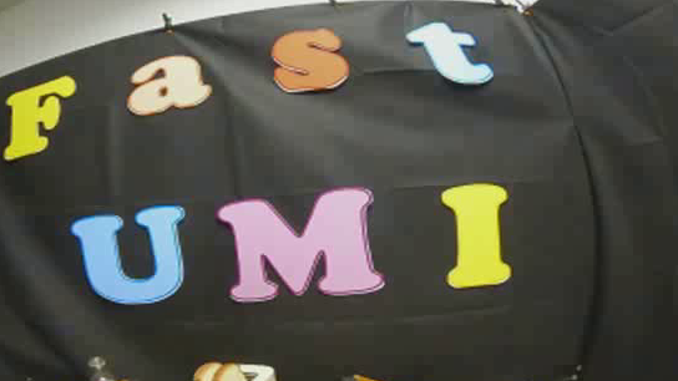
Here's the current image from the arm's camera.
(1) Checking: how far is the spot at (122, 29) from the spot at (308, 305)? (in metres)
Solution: roughly 1.036 meters
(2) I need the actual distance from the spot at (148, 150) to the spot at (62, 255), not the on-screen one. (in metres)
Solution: roughly 0.408 meters
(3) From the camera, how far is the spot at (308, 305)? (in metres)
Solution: roughly 0.808 meters
